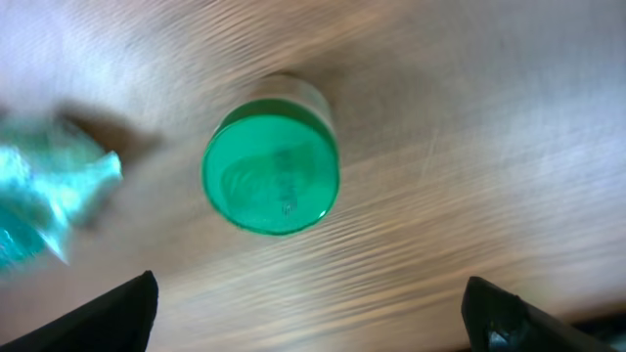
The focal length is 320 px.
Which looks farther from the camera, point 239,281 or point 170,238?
point 239,281

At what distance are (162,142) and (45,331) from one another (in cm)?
18.7

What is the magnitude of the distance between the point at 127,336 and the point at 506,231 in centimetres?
28.5

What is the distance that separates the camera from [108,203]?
0.840 ft

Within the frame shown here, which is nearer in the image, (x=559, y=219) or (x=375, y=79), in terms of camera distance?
(x=375, y=79)

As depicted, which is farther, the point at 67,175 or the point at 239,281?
the point at 239,281

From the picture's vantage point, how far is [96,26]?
0.635ft

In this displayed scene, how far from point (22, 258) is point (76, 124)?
0.360ft

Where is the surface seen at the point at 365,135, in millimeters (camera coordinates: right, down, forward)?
(40, -28, 228)

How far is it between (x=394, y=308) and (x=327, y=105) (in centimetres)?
22.1

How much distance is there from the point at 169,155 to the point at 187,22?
0.095m

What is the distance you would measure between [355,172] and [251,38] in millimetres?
118

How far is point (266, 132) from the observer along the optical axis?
0.418 ft

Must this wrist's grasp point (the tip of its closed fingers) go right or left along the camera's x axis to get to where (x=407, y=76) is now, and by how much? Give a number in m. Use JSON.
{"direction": "right", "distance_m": 0.064}

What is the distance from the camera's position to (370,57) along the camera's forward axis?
202mm

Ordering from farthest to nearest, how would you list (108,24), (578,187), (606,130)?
1. (578,187)
2. (606,130)
3. (108,24)

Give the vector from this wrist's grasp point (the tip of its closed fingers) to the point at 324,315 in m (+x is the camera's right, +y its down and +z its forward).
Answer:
(0.015, 0.108, 0.227)

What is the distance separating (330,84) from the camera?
210mm

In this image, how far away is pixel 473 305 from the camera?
0.089 metres

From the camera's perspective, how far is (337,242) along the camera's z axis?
0.275 metres

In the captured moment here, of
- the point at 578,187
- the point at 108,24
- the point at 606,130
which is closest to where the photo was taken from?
the point at 108,24

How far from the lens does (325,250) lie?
28.0 centimetres

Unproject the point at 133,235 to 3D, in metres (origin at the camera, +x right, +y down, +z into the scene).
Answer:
(-0.152, 0.052, 0.272)

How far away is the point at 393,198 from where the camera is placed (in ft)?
0.832

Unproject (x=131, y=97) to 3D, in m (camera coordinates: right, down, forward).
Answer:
(-0.121, -0.053, 0.214)

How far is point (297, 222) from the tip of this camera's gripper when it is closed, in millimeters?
49

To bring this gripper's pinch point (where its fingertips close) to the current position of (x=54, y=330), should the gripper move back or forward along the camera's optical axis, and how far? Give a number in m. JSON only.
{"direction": "back", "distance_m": 0.034}
